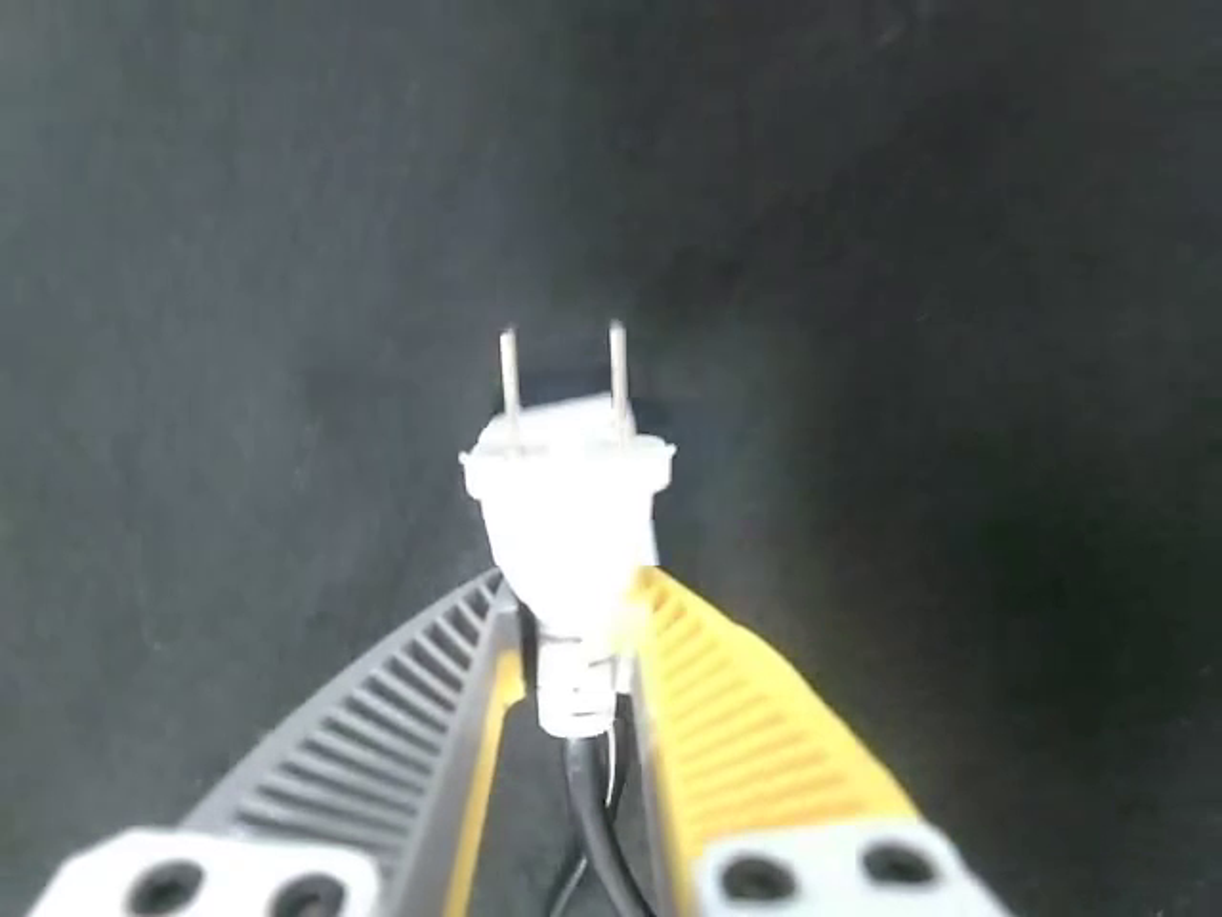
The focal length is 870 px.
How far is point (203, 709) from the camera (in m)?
0.199
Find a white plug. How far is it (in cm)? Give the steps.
Position in the image: (566, 478)
Opposite edges: (493, 551), (651, 501)
Size in pixels = √((651 - 493)² + (551 - 501)²) = 166 px
True size ≈ 2.4 cm
Depth = focal length · true size / size in pixels = 870 · 2.4 / 166 = 12.6 cm
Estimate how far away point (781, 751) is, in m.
0.085
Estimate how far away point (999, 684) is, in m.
0.185
